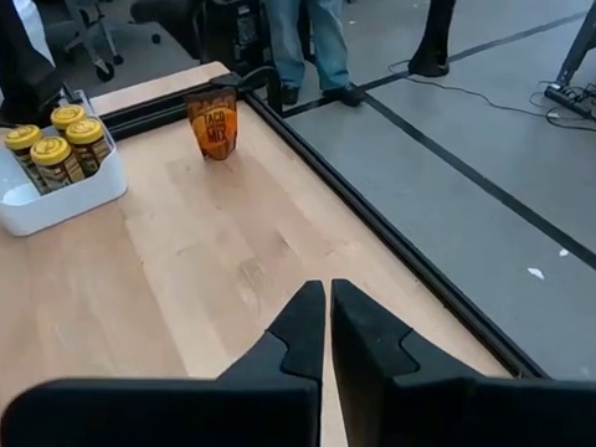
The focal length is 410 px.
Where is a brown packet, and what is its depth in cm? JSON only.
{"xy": [214, 104], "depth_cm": 62.4}
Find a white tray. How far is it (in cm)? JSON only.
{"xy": [29, 211], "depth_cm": 56.3}
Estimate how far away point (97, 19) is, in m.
2.722
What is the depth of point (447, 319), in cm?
47.2
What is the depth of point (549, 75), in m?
2.477
